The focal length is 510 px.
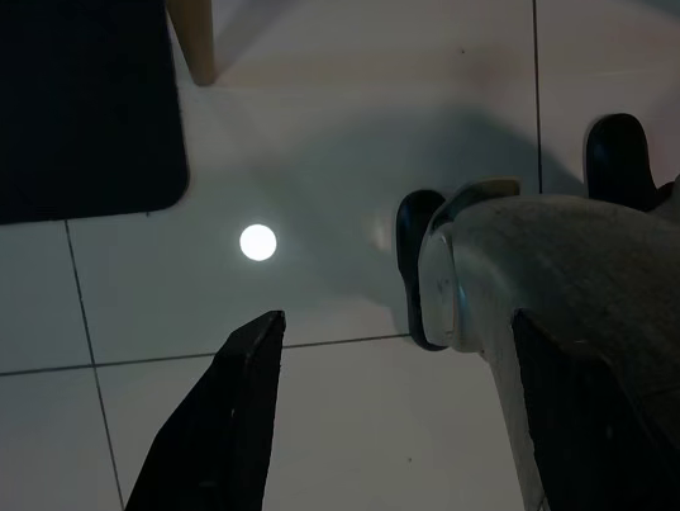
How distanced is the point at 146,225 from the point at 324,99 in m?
0.251

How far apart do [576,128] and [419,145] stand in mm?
190

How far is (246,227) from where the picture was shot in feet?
1.935

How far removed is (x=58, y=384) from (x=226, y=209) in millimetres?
295

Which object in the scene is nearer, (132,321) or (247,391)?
(247,391)

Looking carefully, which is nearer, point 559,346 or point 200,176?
point 559,346

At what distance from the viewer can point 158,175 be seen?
57.5 cm

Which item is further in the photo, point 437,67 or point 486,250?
point 437,67

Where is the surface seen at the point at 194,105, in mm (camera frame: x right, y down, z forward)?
(-163, -167, 567)

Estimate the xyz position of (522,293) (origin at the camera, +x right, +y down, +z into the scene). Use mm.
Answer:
(57, 12, 155)

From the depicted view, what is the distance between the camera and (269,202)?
58.8cm

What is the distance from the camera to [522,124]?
1.904 ft

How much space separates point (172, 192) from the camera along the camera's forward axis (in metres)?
0.578

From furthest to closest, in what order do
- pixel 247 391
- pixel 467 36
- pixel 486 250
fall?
pixel 467 36
pixel 486 250
pixel 247 391

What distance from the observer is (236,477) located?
0.074 m

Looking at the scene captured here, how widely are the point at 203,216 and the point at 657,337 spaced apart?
0.534m

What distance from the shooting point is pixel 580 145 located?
0.585m

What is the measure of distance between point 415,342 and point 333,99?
30.2cm

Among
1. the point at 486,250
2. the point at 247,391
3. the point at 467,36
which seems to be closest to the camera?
the point at 247,391

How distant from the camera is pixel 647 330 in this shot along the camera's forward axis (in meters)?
0.114

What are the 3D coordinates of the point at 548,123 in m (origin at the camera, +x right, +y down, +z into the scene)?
(0.246, -0.155, 0.583)

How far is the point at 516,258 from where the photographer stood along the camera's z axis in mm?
174

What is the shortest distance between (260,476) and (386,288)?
0.518 meters
